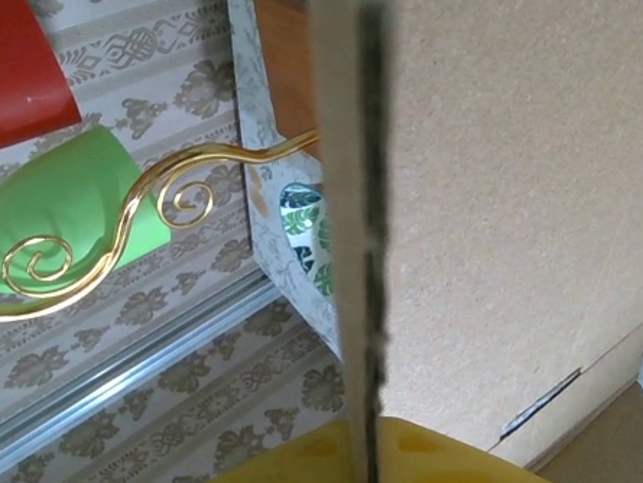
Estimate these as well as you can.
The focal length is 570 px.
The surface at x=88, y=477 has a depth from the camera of 701mm.
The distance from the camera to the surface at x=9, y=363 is 646mm.
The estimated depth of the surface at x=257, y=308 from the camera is 841mm.
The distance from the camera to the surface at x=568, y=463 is 212mm.
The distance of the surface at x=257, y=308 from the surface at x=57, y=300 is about 529mm.
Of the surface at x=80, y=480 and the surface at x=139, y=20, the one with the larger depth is the surface at x=80, y=480.
